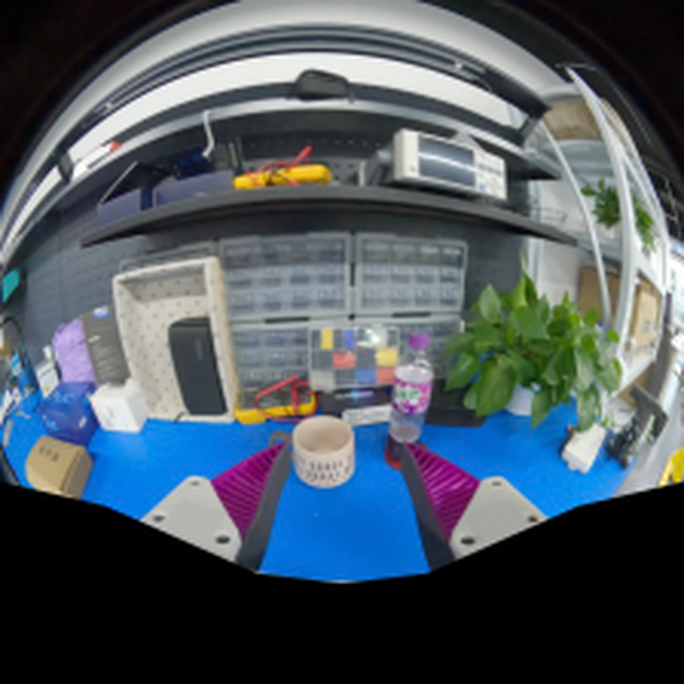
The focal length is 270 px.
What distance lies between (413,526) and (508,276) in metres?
0.85

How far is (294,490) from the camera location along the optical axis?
15.00 inches

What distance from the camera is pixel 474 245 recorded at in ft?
2.42

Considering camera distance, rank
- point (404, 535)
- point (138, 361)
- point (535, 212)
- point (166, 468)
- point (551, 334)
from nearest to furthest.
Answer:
point (404, 535) < point (166, 468) < point (551, 334) < point (138, 361) < point (535, 212)

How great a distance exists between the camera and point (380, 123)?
1.455ft

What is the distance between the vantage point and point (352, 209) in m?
0.59

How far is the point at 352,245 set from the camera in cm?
53.4

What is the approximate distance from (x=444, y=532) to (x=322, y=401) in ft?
1.58

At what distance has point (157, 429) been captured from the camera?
1.575 feet

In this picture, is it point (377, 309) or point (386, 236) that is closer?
point (386, 236)

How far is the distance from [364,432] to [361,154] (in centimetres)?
69.4

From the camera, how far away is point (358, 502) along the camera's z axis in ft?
1.18

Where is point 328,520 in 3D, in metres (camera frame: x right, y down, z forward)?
(-0.021, 0.264, 0.327)

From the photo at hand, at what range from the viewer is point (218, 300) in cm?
46.6

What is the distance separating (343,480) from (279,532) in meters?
0.13

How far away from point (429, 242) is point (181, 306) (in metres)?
0.56

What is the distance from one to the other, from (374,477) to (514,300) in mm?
441

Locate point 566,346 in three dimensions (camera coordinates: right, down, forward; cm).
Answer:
(37.9, 1.0, 33.1)

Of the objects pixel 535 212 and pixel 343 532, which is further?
pixel 535 212

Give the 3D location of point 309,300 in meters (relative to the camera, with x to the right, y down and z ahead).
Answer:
(-0.070, -0.085, 0.562)

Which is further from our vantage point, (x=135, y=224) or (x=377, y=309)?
(x=377, y=309)

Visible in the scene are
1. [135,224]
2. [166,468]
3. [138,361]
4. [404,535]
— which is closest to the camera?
[404,535]

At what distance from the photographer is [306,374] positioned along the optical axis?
2.058 feet
